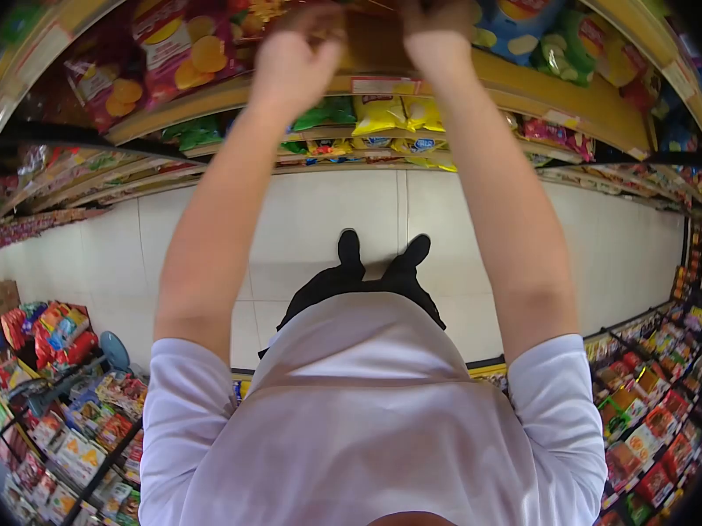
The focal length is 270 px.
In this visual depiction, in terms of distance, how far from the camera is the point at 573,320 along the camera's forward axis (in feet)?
0.675

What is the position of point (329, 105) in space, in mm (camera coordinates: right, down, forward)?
(-43, -335, 504)

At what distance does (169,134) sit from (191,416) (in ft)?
1.958

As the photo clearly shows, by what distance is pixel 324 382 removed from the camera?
255mm

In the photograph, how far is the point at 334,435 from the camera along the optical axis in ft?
0.628

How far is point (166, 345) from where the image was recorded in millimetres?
202

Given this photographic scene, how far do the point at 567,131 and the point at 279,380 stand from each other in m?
0.779

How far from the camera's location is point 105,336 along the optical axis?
4.940 ft

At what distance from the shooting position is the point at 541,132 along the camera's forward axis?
467mm

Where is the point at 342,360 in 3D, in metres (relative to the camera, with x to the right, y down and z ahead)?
(-0.008, 0.107, 0.283)

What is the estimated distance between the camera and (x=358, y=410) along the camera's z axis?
217 millimetres

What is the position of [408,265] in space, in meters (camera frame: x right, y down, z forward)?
(0.277, 0.011, 1.284)

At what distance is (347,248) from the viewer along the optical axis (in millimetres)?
1349

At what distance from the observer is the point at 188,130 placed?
1.505 feet
